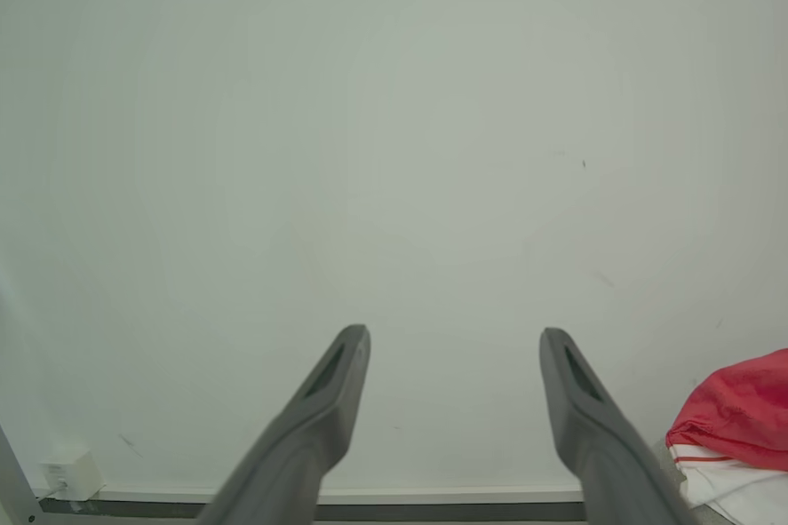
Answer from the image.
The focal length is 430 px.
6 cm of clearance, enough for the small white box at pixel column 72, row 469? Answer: no
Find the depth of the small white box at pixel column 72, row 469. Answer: 0.812 m.
